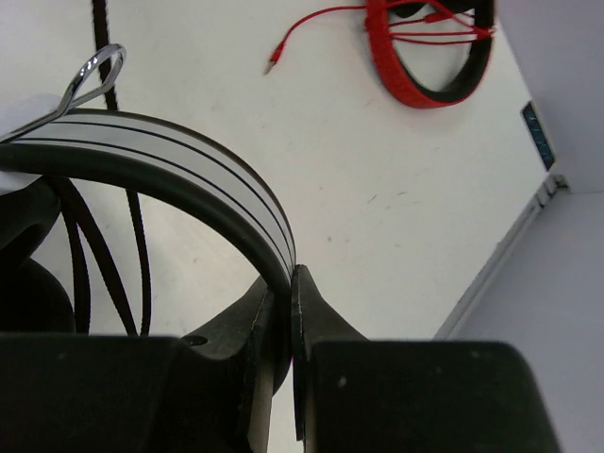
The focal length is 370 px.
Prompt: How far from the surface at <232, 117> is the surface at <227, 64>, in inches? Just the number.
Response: 2

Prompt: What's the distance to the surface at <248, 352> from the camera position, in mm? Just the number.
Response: 63

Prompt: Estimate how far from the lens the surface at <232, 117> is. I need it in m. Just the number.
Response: 0.33

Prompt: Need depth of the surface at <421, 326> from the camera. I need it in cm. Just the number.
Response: 44

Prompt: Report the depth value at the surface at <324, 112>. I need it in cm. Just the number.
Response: 37

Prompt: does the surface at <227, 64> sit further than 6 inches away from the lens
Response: Yes.

